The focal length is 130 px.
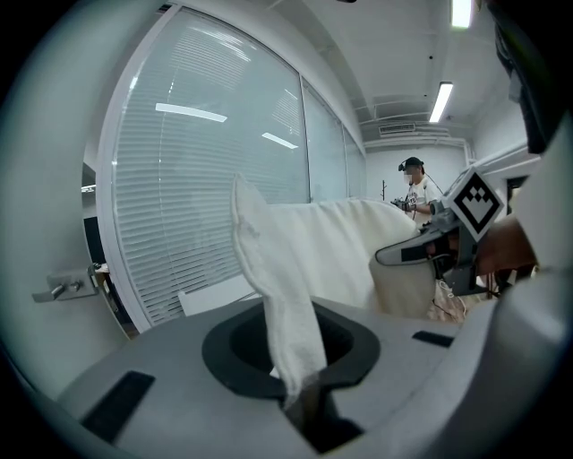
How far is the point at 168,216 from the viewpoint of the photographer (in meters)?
0.39

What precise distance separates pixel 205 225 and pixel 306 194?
738 mm

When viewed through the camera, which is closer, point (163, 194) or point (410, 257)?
point (410, 257)

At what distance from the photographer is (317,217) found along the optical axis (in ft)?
0.63

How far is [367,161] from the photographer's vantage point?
10.788 feet

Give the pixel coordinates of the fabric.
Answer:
(269, 287)

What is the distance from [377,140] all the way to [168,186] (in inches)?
168.69

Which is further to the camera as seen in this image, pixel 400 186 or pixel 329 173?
pixel 400 186

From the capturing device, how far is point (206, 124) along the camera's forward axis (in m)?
0.43

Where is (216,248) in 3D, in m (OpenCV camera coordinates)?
(-0.302, 0.086, 0.538)

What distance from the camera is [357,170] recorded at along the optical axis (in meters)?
2.37

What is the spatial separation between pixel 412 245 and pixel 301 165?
919mm

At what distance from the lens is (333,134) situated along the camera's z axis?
138.3cm

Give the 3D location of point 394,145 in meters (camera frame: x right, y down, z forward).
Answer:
(2.960, -2.289, 2.783)

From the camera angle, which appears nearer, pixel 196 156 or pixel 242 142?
pixel 196 156

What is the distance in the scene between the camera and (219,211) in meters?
0.54

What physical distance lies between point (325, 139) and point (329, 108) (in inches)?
22.49

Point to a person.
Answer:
(413, 194)

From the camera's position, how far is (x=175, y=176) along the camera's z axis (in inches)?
15.37
